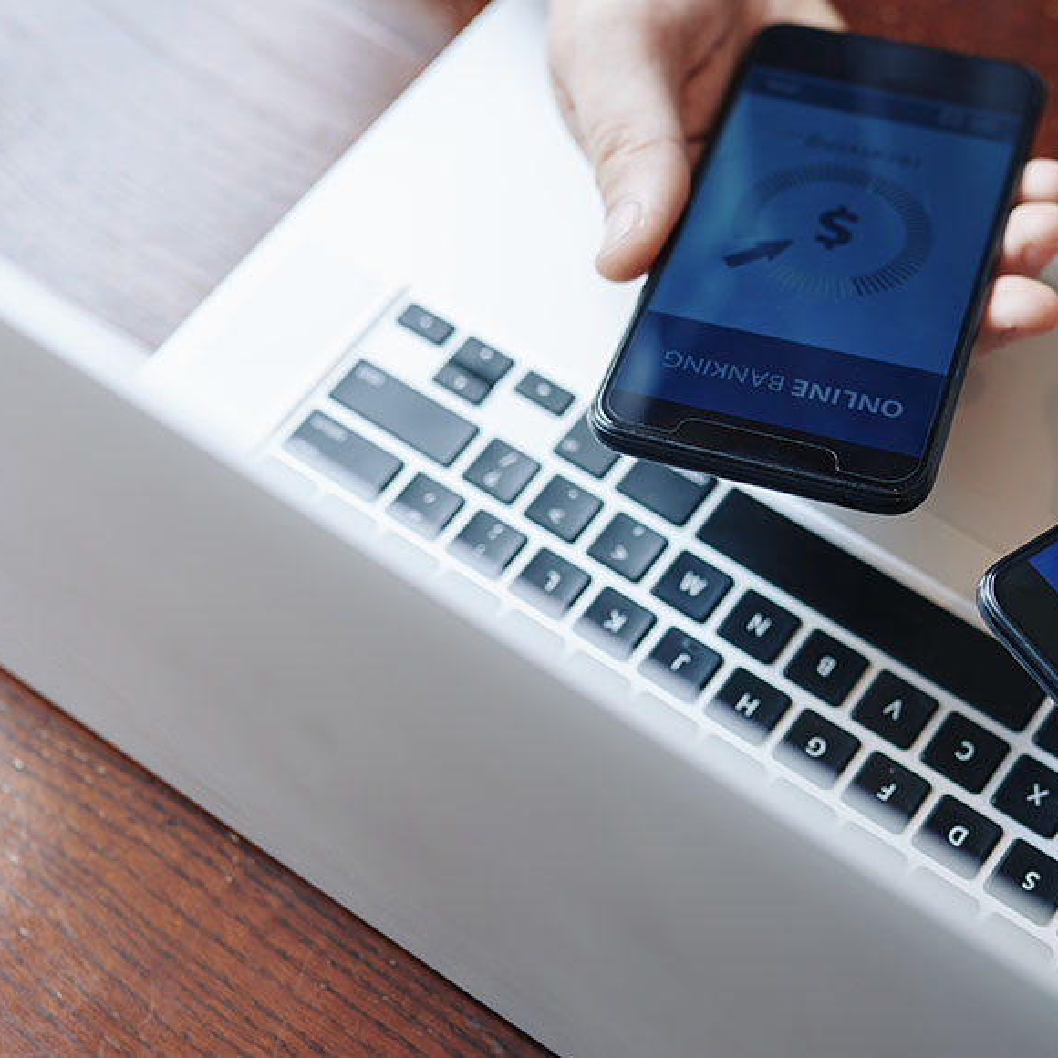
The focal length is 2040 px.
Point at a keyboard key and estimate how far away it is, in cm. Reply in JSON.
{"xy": [874, 606], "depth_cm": 45.9}
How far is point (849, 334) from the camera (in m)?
0.47
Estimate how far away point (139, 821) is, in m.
0.54
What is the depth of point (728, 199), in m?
0.49
